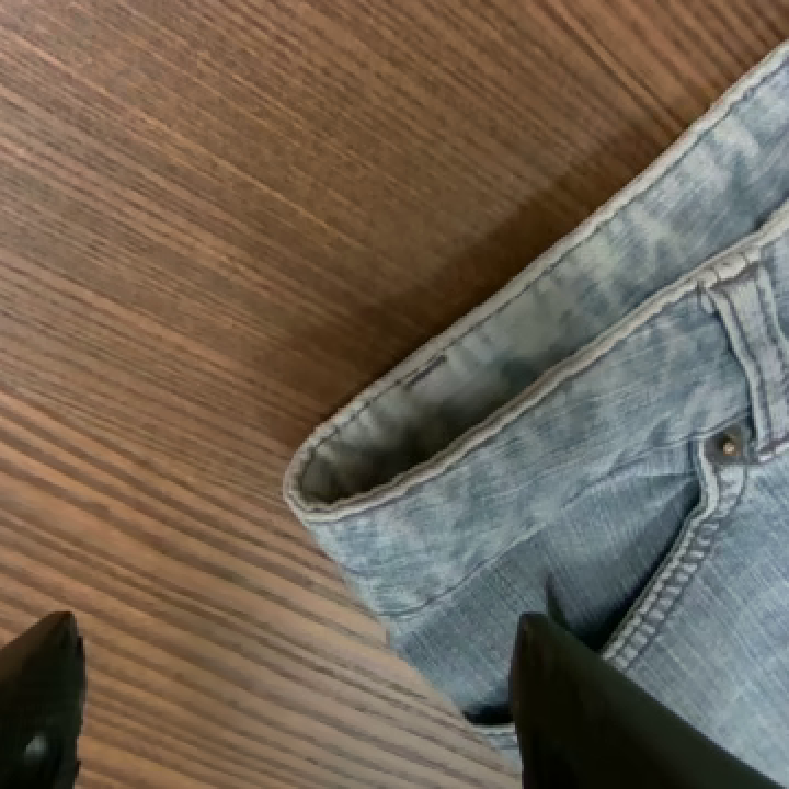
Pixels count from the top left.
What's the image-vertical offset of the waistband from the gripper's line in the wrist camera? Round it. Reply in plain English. Target offset 3 cm up.
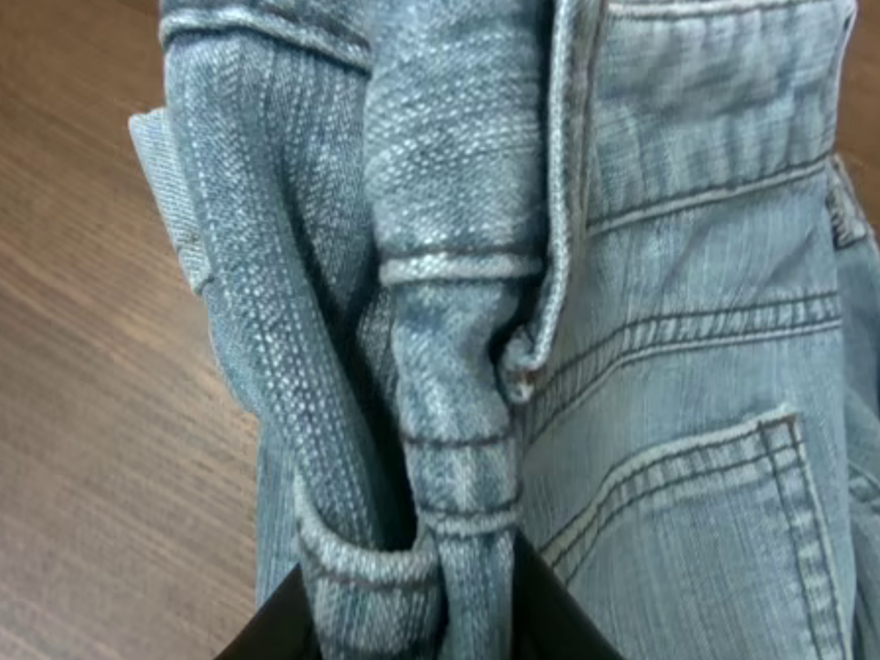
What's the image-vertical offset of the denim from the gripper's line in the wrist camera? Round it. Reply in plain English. Target offset 5 cm up.
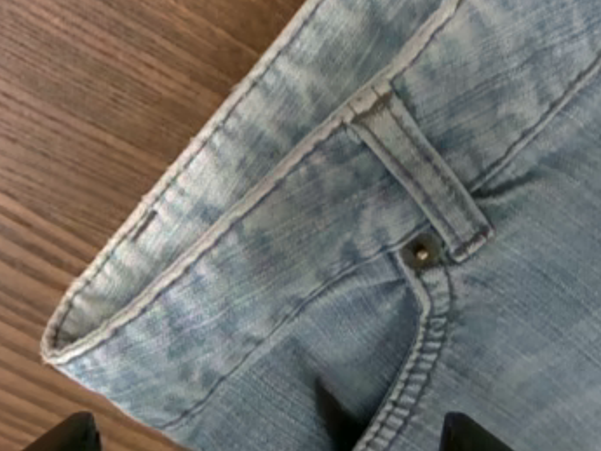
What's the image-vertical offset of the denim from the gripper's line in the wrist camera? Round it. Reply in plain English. Target offset 4 cm up.
